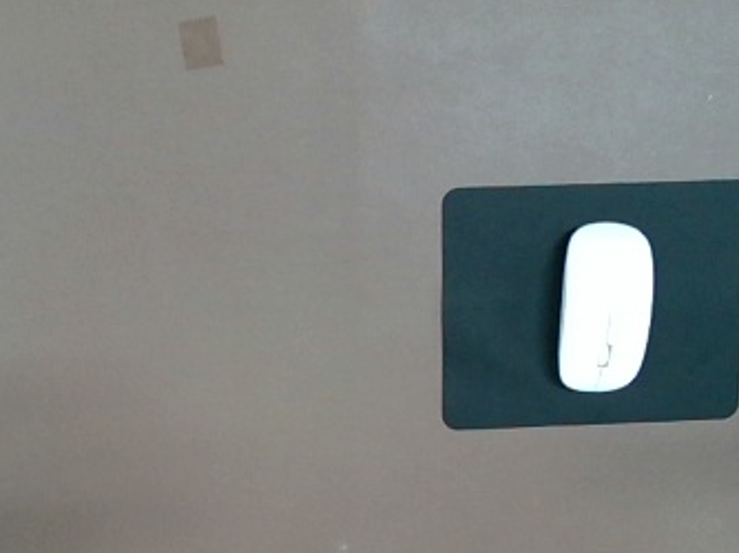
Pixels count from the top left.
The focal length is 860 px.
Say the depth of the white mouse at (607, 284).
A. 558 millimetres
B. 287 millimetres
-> A
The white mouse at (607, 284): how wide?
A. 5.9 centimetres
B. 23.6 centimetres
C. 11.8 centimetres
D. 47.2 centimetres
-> A
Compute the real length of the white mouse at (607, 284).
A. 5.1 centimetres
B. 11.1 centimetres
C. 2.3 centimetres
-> B
